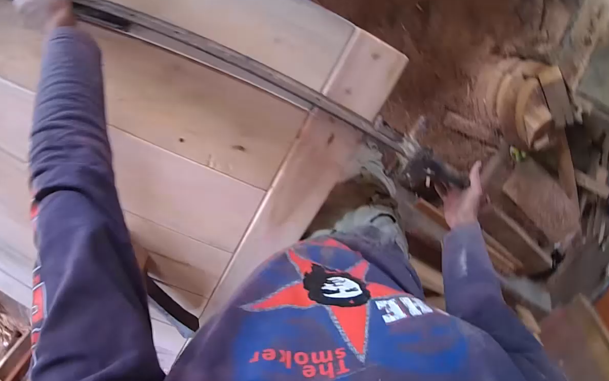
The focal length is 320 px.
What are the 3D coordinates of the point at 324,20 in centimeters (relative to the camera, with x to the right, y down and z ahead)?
(3.4, -24.0, 40.2)

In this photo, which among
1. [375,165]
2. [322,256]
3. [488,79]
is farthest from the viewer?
[488,79]

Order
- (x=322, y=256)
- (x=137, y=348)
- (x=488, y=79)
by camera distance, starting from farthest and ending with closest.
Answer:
(x=488, y=79) > (x=322, y=256) > (x=137, y=348)

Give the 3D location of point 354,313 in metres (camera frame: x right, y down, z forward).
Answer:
(0.049, 0.117, 0.283)

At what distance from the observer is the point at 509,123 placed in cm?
108.0

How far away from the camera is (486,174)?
134.1 cm

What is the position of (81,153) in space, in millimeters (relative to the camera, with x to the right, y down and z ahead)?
(-197, -32, 228)

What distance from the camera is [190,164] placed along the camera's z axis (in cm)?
49.5

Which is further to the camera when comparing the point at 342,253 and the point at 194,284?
the point at 194,284

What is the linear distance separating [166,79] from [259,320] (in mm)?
368

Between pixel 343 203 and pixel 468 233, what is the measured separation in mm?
257

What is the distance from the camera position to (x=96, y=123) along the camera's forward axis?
0.271 metres

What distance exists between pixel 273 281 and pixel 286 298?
0.037 m

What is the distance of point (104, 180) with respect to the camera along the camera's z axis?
24.0cm

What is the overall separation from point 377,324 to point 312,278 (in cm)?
10.8

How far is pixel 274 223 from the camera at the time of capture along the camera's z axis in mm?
564

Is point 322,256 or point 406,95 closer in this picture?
point 322,256

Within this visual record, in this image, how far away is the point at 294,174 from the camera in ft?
1.712

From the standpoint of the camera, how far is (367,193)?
0.620 metres

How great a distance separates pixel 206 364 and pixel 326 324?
0.115 meters

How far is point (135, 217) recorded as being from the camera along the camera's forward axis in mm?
530

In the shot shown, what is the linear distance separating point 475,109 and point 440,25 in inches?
15.63

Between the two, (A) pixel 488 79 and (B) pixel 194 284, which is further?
(A) pixel 488 79
